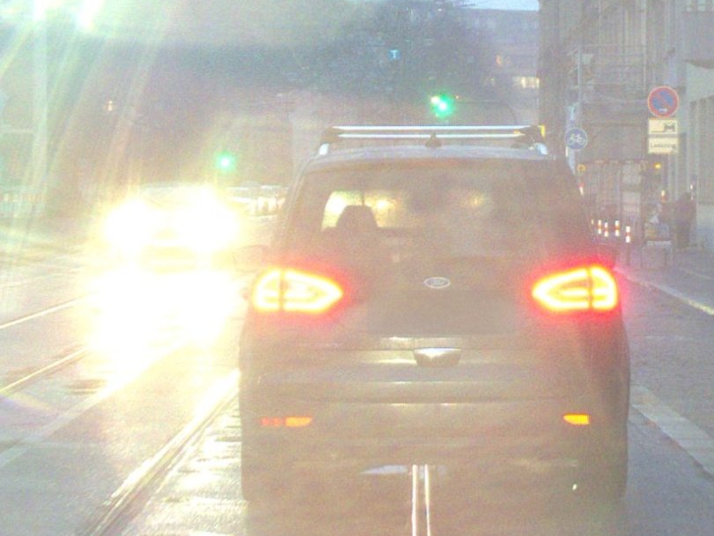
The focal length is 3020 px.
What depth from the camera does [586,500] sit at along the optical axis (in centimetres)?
1308

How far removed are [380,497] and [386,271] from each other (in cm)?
98

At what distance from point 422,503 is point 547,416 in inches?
26.2

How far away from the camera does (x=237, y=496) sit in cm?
1325

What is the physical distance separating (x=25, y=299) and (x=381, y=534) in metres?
1.84

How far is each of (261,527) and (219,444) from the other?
16.1 inches

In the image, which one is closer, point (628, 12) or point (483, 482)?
point (483, 482)

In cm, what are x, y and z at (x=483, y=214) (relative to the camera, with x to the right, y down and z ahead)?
(55, -23, 1314)

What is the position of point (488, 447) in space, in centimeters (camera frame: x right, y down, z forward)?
(57, 77, 1315)

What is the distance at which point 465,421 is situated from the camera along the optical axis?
516 inches

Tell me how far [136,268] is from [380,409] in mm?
1222

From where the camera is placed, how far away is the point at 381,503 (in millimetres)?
13188

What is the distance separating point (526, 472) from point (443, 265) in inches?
38.3

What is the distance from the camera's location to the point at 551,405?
43.2ft

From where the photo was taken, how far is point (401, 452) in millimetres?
13085

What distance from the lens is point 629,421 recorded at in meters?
13.2

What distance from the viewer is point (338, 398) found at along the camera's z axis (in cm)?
1316

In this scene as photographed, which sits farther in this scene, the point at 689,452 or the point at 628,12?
the point at 628,12

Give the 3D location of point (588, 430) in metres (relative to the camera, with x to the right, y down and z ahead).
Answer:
(0.99, 0.69, 12.96)

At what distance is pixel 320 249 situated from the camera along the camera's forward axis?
1326cm
